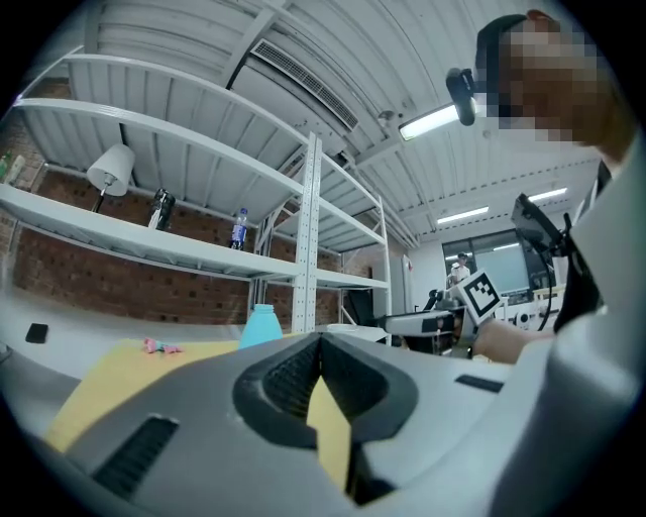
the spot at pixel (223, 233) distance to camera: 1.017 meters.
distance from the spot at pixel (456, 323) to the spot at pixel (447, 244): 5.452 meters.
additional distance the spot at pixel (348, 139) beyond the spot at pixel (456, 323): 1.558 meters.
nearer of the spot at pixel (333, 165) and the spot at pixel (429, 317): The spot at pixel (429, 317).
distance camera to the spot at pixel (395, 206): 3.148 meters.
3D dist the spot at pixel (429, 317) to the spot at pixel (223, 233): 1.247 meters.
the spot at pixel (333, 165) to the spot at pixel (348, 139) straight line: 1.165 meters.
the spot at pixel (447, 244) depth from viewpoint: 4.042 meters.
